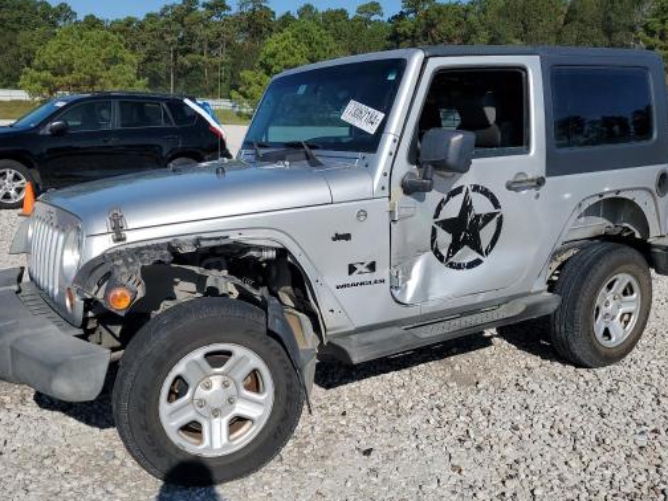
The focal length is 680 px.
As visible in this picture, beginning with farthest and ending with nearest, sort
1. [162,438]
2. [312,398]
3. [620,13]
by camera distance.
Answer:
[620,13] → [312,398] → [162,438]

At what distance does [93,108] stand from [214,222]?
28.2ft

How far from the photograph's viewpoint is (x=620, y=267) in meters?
4.79

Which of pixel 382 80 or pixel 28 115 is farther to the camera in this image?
pixel 28 115

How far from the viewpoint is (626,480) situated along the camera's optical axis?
349cm

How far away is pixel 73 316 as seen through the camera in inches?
133

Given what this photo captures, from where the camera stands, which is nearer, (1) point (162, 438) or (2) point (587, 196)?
(1) point (162, 438)

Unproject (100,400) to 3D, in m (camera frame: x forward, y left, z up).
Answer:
(4.35, 1.50, -0.96)

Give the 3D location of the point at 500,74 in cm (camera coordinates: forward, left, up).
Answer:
(422, -102, 107)

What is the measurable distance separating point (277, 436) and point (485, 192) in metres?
1.86

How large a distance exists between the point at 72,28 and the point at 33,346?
63301 millimetres

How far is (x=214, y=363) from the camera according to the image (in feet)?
11.0

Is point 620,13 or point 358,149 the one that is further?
point 620,13

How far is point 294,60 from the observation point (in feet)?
177

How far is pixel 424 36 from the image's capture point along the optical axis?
76518mm

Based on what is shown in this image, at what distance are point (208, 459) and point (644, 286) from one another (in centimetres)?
342

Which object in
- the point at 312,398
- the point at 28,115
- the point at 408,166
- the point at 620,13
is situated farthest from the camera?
the point at 620,13

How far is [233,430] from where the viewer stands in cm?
346

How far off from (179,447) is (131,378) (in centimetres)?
44

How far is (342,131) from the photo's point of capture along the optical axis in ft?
13.2

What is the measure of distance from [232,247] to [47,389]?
110 centimetres

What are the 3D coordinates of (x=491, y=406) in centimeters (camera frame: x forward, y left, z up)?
(434, -101, -100)

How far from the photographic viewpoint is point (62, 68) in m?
47.4
